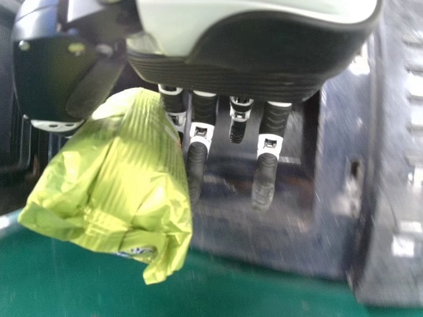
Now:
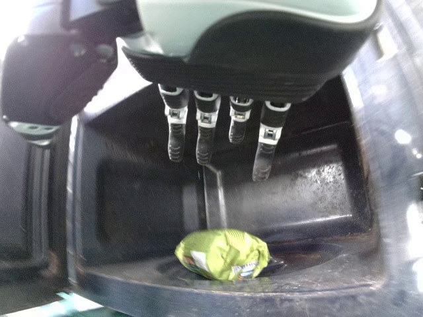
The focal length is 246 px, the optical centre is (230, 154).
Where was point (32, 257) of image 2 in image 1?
[18, 162]
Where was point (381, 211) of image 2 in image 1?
[320, 178]
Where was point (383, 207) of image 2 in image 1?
[322, 176]
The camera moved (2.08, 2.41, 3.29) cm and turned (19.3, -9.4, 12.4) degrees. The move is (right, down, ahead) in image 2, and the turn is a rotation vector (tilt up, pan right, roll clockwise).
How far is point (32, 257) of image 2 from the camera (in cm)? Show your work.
Match in image 1: (18, 162)
Lens distortion: too large to triangulate
Estimated depth: about 19.8 cm
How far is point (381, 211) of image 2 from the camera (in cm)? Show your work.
Match in image 1: (320, 178)
Lens distortion: too large to triangulate
Estimated depth: about 11.4 cm
